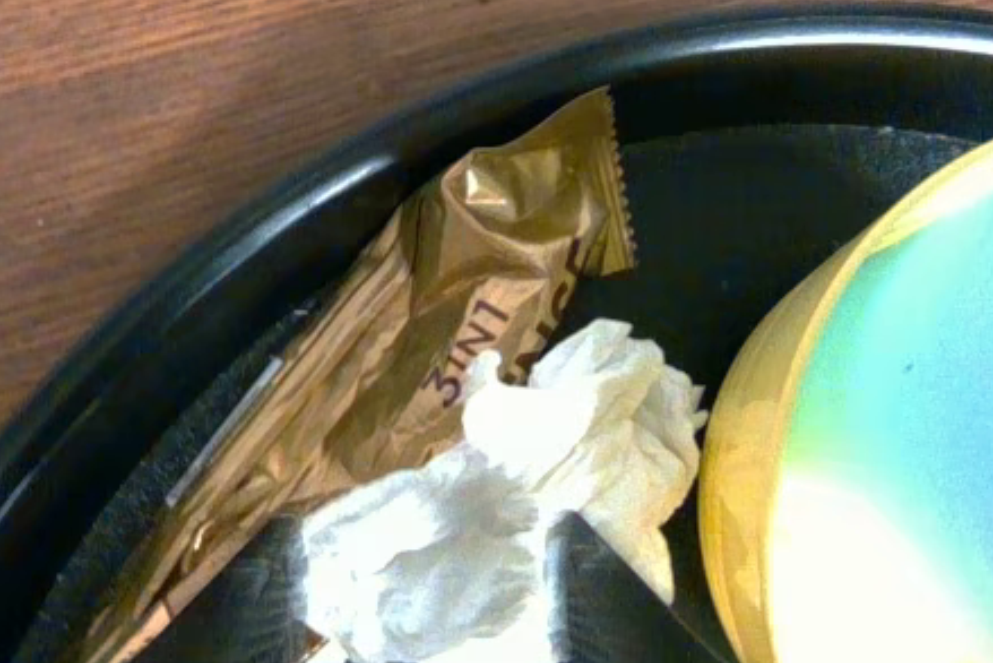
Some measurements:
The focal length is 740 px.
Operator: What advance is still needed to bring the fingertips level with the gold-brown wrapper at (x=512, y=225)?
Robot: 0.039 metres
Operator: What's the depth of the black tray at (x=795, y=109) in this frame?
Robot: 0.144 metres
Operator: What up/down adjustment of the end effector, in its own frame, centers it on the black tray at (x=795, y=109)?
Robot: up: 0.041 metres
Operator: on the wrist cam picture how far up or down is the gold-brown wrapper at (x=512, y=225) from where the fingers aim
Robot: up: 0.030 metres
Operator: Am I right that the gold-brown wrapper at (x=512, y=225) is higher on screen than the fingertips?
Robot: yes
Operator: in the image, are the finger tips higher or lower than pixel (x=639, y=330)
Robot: lower
